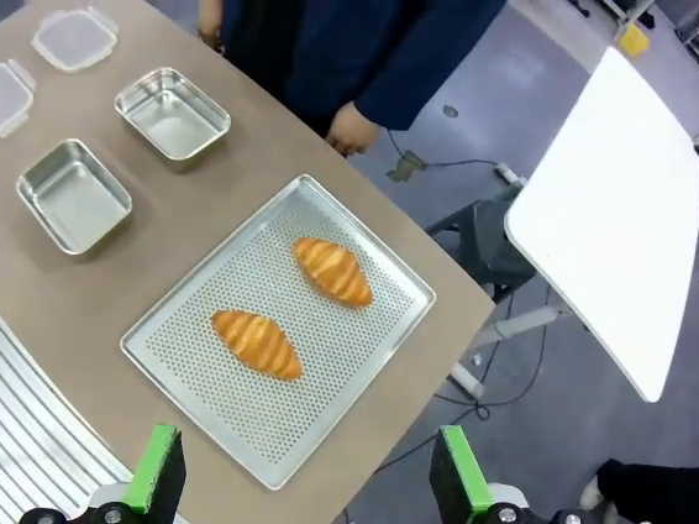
> Of the two objects the perforated metal tray located at [267, 420] and the bread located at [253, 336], which is shorter lengthwise in real life?
A) the bread B) the perforated metal tray
A) the bread
> Against the perforated metal tray located at [267, 420], is the bread down or up in the picture?
A) down B) up
B) up
